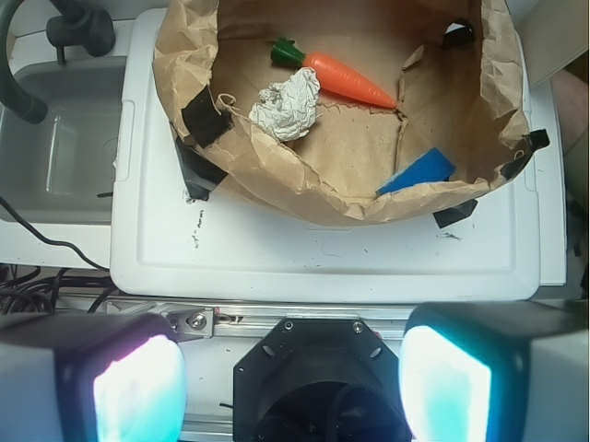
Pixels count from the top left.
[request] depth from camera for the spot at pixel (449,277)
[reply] 0.27 metres.
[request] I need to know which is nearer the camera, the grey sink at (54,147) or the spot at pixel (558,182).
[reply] The spot at pixel (558,182).
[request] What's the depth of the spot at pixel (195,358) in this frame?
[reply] 0.27 metres.
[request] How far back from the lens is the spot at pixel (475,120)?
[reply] 0.24 metres.
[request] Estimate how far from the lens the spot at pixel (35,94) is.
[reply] 0.33 metres.
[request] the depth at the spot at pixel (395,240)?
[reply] 0.28 metres.
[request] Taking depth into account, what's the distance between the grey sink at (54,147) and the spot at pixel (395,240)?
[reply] 0.41 metres.
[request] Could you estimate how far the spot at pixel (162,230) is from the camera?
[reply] 0.28 metres.
